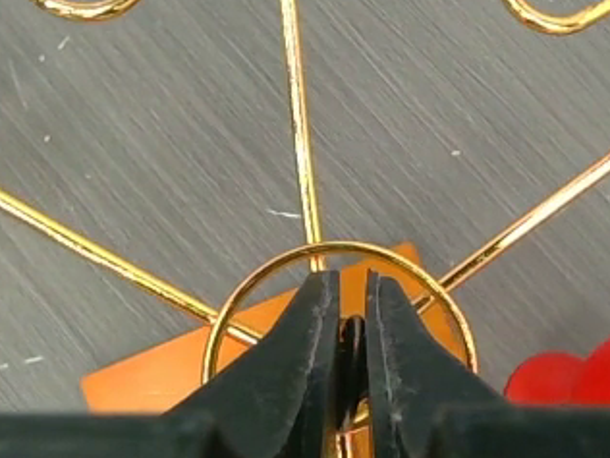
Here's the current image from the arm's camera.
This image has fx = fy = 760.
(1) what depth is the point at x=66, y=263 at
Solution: Roughly 0.479 m.
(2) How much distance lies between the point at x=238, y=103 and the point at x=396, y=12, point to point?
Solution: Close to 0.132 m.
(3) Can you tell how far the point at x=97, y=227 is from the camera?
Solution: Roughly 0.485 m.
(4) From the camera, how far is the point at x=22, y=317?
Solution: Estimated at 0.470 m.
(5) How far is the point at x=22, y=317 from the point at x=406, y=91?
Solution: Roughly 0.286 m.
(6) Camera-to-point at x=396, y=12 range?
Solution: Looks like 0.532 m.
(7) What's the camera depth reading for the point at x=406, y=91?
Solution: 0.520 m, roughly.
